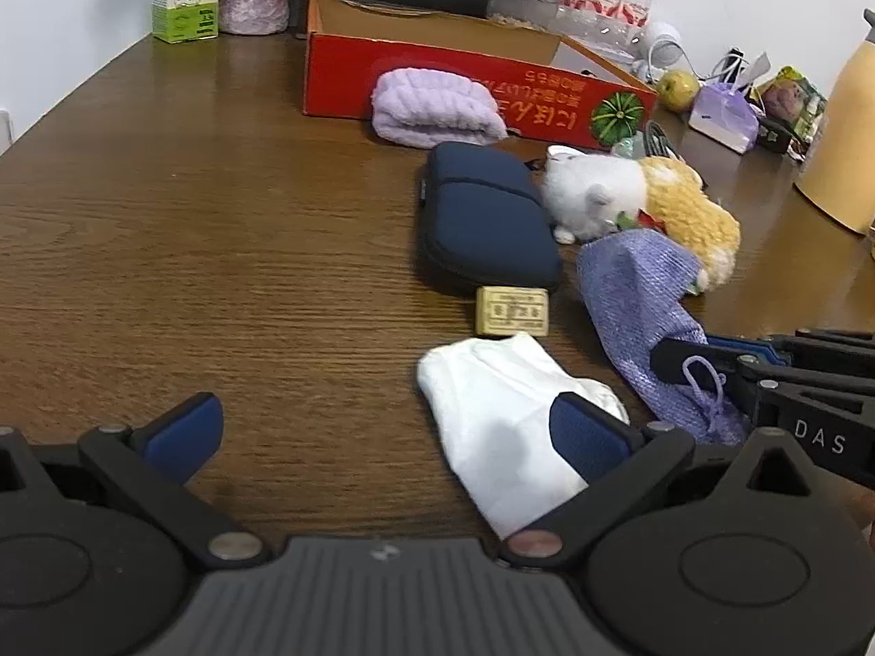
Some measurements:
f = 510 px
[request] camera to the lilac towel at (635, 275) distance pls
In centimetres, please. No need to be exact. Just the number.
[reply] 20
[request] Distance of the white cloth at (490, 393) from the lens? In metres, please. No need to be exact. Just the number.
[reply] 0.19
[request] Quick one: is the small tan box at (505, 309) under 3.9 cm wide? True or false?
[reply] True
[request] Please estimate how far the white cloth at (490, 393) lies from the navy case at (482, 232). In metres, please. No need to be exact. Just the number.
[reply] 0.09
